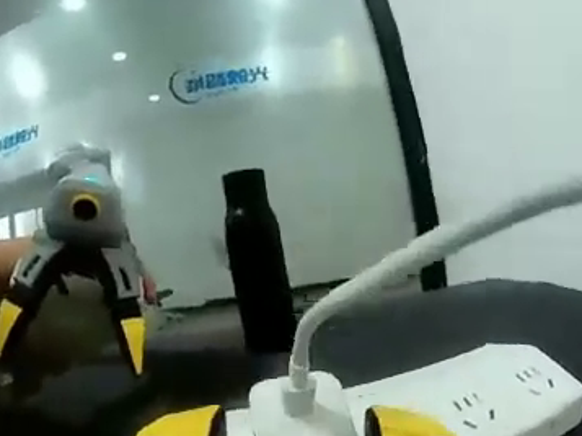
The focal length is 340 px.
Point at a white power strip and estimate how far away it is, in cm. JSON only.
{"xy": [501, 395], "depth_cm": 15.0}
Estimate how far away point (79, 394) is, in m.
0.29
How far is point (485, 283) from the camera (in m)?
0.52
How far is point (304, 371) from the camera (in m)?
0.11
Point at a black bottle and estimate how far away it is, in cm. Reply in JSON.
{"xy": [250, 222], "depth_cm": 37.6}
